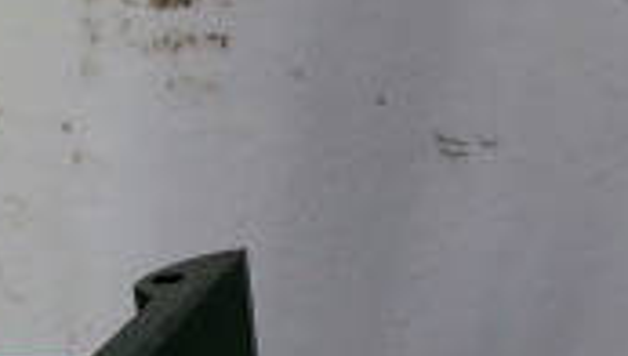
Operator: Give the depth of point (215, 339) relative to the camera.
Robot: 98 millimeters.
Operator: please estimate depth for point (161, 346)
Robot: 84 millimeters.
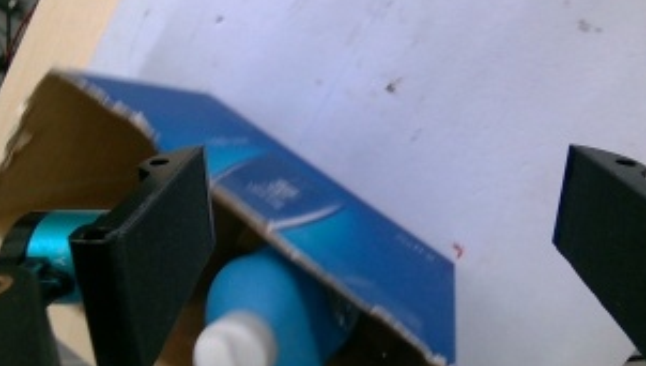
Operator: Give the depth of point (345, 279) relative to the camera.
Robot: 212 millimeters.
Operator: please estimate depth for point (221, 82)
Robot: 393 millimeters.
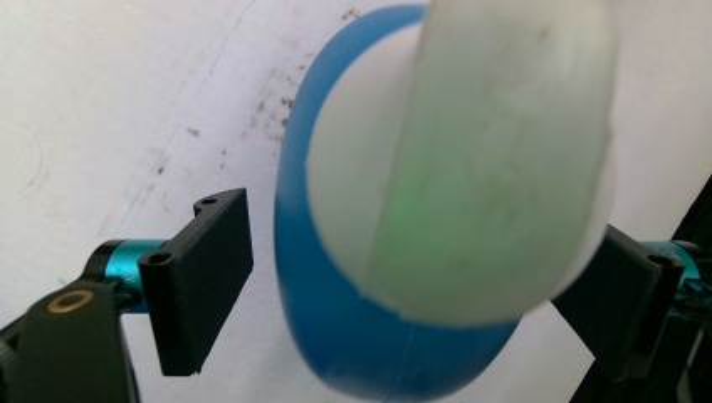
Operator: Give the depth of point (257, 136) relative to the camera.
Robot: 228 millimeters.
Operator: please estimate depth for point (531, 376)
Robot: 224 millimeters.
